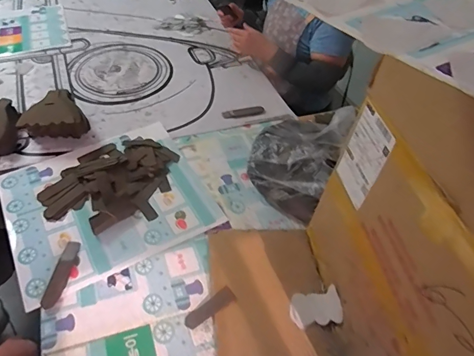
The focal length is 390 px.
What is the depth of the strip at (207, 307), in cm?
74.5
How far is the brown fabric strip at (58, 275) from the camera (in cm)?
78.7
